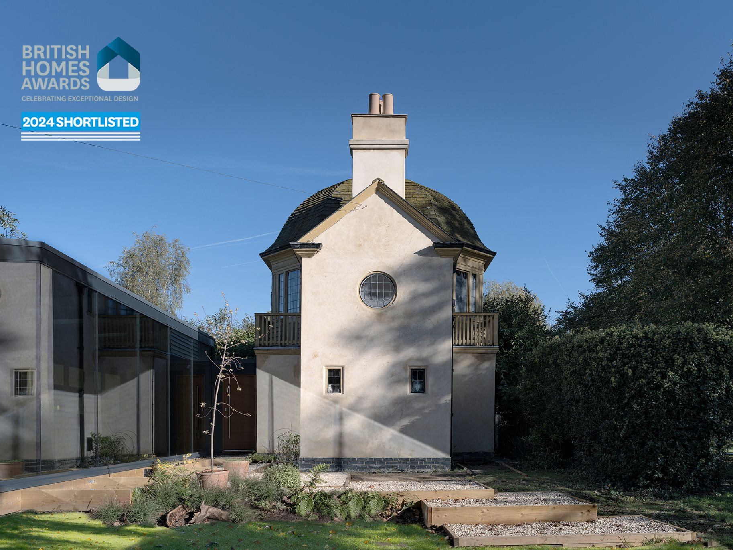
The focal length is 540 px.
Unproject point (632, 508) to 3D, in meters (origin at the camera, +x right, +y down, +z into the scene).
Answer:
(4.58, 4.02, 9.39)

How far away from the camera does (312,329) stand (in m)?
14.3

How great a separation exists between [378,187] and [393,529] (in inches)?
345

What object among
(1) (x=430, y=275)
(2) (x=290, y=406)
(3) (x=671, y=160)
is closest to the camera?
(1) (x=430, y=275)

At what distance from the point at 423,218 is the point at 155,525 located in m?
9.40

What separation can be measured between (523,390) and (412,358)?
4.60 meters

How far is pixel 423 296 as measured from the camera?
14.4 metres

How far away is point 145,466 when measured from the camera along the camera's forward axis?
36.8 feet

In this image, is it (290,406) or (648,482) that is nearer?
(648,482)

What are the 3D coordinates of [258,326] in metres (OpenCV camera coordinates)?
(-3.45, 1.65, 17.33)

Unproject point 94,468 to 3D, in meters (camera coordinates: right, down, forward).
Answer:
(-4.75, 3.37, 9.49)

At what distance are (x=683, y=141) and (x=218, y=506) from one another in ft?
59.5

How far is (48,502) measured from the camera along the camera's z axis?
849 cm

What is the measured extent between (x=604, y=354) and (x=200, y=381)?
434 inches

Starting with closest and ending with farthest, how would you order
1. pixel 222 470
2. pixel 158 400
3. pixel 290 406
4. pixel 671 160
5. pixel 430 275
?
pixel 222 470 → pixel 158 400 → pixel 430 275 → pixel 290 406 → pixel 671 160

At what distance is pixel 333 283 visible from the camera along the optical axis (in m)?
14.5

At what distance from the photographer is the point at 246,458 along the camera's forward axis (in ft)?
55.4

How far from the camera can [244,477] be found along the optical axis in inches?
404

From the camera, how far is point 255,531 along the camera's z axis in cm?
783

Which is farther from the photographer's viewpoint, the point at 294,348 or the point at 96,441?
the point at 294,348

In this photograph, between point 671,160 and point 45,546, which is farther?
point 671,160

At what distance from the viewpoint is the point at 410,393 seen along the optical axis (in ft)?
46.4

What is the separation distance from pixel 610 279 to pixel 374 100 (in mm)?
15709
